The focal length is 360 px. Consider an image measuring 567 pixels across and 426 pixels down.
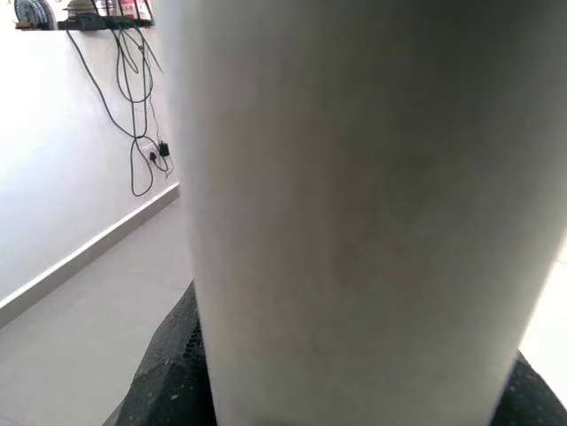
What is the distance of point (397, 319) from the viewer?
0.175 ft

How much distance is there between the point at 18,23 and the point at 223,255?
1.251m

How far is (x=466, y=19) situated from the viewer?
40 mm

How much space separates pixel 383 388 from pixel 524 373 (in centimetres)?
2.8

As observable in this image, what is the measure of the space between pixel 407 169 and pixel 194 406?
0.052m

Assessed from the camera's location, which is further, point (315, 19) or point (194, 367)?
point (194, 367)

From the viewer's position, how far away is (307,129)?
4.6 centimetres

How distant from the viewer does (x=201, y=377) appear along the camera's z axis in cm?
6.5

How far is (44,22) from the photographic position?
1.033 m

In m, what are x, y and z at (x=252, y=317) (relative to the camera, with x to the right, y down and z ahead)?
(-0.005, 0.017, 0.059)

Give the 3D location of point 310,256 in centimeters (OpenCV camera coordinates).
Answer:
(0.4, 0.7, 5.2)

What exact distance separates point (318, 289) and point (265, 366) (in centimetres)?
1.9

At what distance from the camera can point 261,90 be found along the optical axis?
0.046 metres

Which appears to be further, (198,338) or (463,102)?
(198,338)

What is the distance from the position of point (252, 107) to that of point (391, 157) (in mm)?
19

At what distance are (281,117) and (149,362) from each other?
0.049 metres

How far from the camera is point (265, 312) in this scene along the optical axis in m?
0.058

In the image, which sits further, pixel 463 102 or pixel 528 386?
pixel 528 386

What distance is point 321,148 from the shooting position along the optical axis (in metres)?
0.046

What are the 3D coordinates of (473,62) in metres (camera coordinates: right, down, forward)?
(0.021, -0.016, 0.041)

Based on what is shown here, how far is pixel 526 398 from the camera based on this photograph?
0.203ft
